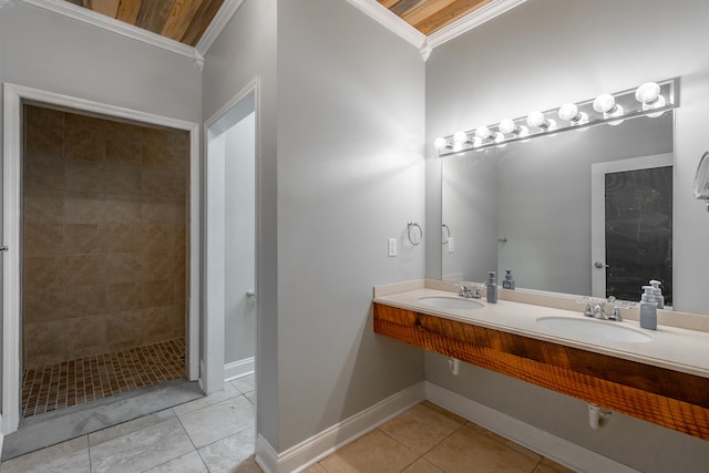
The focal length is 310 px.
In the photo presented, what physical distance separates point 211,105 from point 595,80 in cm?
243

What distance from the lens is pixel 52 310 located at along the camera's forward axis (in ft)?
9.54

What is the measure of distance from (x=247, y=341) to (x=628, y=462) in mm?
2554

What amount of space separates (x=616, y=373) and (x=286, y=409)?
142 centimetres

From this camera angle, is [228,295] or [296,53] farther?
[228,295]

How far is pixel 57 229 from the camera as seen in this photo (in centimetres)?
291

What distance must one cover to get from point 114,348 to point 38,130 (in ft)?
7.10

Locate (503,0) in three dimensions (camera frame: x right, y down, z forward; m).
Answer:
(0.90, -1.43, 1.90)

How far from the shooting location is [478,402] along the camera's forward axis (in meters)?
2.05

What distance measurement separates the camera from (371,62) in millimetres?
2004

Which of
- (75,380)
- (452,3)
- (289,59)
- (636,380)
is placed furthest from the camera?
(75,380)

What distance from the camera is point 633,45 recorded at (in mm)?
1500

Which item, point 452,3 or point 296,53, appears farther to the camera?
point 452,3

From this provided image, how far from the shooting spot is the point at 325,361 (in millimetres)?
1766

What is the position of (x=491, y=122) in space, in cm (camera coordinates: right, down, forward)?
(87, -73, 201)

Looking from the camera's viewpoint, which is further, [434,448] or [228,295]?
[228,295]

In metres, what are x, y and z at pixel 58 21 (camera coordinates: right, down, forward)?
(-1.84, -1.34, 1.96)

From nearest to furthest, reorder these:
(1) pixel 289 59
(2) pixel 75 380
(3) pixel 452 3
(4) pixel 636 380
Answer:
(4) pixel 636 380
(1) pixel 289 59
(3) pixel 452 3
(2) pixel 75 380

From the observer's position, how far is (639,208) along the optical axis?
1.51 m

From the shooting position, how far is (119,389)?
96.3 inches

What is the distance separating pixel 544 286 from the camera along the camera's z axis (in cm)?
181

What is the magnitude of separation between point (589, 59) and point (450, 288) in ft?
4.94

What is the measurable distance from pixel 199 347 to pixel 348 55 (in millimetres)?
2394
